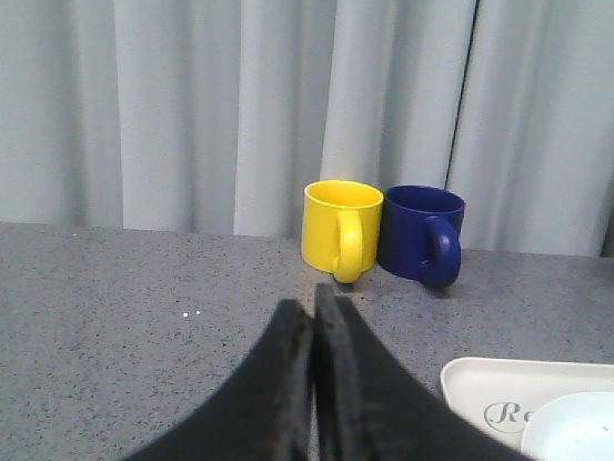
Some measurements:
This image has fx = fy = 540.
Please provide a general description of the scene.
A yellow mug and a dark blue mug stand side by side near the back edge of a grey speckled surface, in front of a pale, curtain-like backdrop. A white tray-like object with a round white item on it is partly visible in the lower right corner. A blurred dark shape, likely part of the gripper, extends up from the bottom of the image.

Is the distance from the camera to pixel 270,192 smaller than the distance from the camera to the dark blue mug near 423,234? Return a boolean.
false

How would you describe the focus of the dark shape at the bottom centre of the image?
Blurry and out of focus.

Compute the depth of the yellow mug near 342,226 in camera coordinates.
55.9 cm or so.

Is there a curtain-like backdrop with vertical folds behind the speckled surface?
Yes, a pale grey backdrop with vertical folds hangs behind the surface.

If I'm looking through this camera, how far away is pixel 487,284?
It's about 60.2 cm away.

